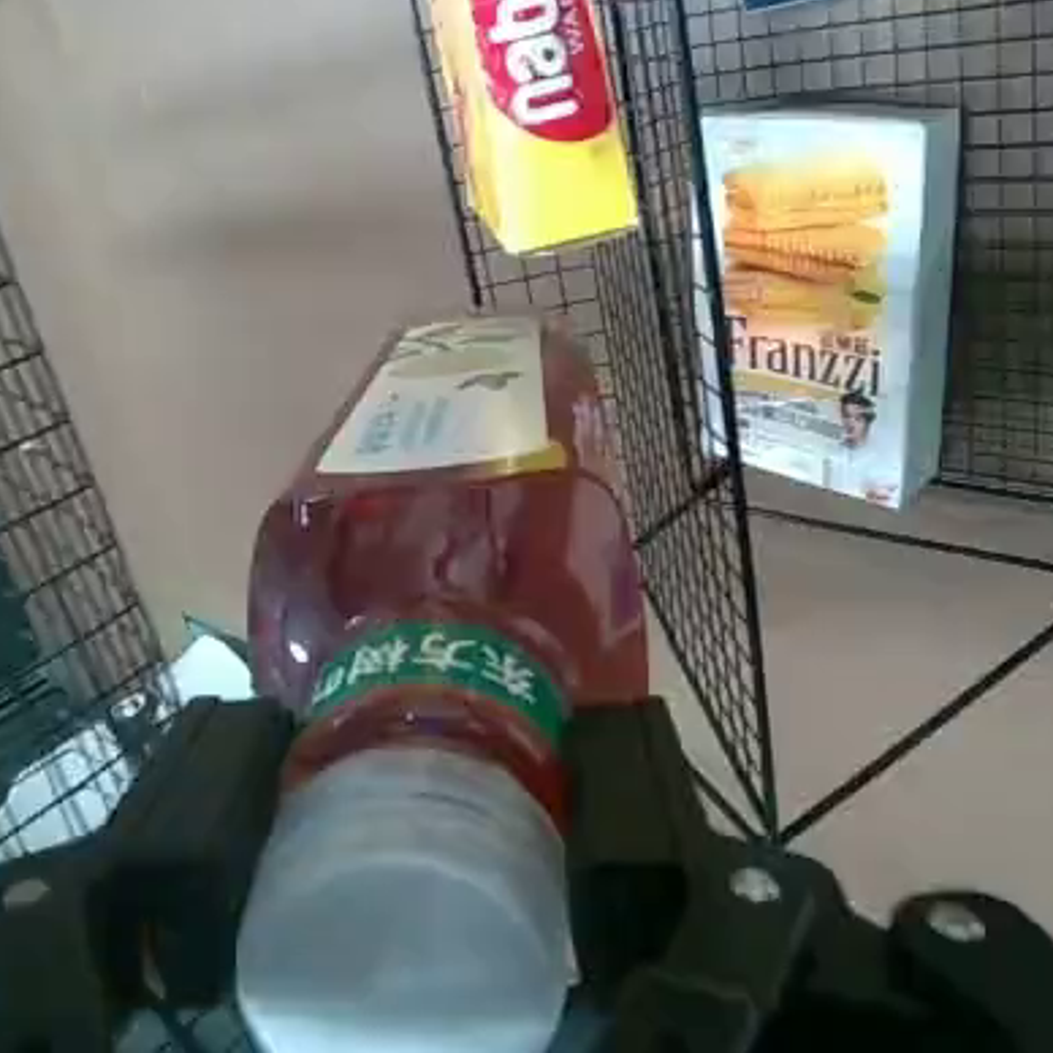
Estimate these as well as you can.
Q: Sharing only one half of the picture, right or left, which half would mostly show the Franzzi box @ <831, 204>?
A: right
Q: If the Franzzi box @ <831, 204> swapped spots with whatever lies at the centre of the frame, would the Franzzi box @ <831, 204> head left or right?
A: left
